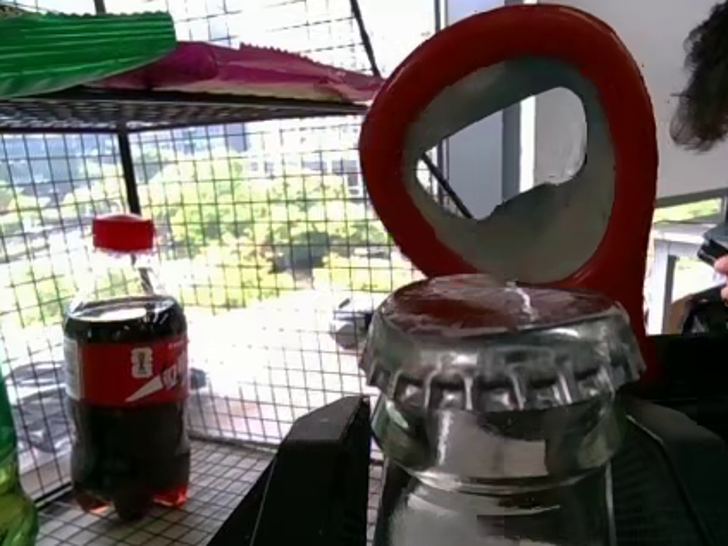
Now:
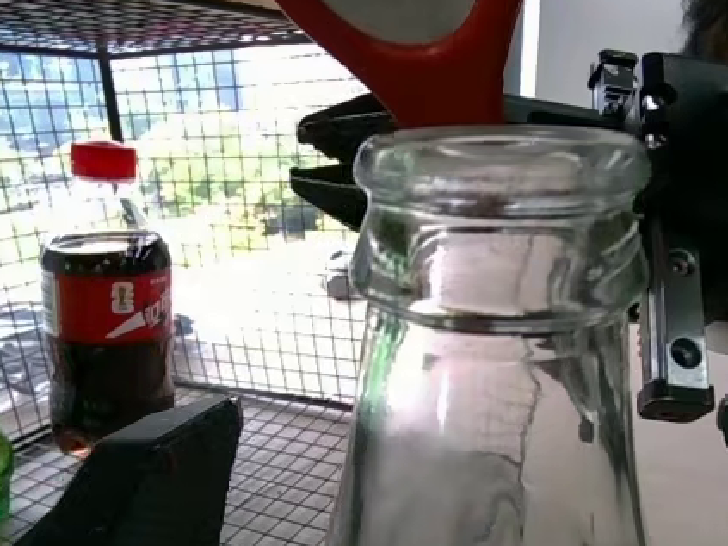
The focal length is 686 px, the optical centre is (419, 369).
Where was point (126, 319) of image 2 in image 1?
[145, 383]
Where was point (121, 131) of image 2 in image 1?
[137, 198]
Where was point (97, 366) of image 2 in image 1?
[116, 427]
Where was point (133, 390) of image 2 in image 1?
[150, 449]
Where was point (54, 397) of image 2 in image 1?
[75, 457]
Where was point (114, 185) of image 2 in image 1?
[132, 255]
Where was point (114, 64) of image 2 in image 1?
[132, 137]
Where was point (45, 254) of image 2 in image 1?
[68, 321]
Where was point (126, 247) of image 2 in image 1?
[144, 313]
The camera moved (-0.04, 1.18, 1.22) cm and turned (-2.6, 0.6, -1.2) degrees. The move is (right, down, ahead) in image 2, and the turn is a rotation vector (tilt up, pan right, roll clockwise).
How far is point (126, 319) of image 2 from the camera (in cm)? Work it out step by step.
In image 1: (145, 383)
Lens distortion: small
Corrected for the turn = (145, 383) rotated by (2.6, -0.6, 1.2) degrees = (137, 346)
Disparity in y = 346 − 319 = 27 px
Pixels from centre = 346 − 369 = -23 px
Depth = (focal length × move down − pixels from centre × move ahead) ÷ disparity = (686 × 1.18 − (-23) × 1.22) ÷ 27 = (809.48 − (-28.06)) ÷ 27 = 837.54 ÷ 27 = 31.0 cm
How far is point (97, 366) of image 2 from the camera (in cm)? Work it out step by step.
In image 1: (116, 427)
Lens distortion: small
Corrected for the turn = (116, 427) rotated by (2.6, -0.6, 1.2) degrees = (107, 390)
Disparity in y = 390 − 366 = 24 px
Pixels from centre = 390 − 369 = 21 px
Depth = (focal length × move down − pixels from centre × move ahead) ÷ disparity = (686 × 1.18 − 21 × 1.22) ÷ 24 = (809.48 − 25.62) ÷ 24 = 783.86 ÷ 24 = 32.7 cm
